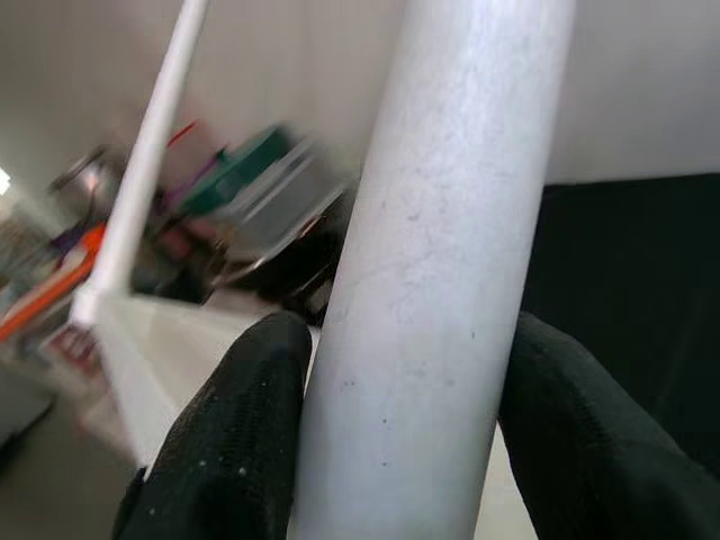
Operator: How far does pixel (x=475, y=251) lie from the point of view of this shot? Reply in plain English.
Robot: The camera sees pixel (x=475, y=251) at a depth of 7.5 cm.
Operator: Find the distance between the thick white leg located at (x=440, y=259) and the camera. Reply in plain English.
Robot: The distance from the camera to the thick white leg located at (x=440, y=259) comes out to 7.4 cm.
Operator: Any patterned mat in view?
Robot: No.
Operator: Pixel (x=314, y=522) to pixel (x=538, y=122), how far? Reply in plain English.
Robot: Straight-line distance, pixel (x=314, y=522) to pixel (x=538, y=122): 7.8 cm.
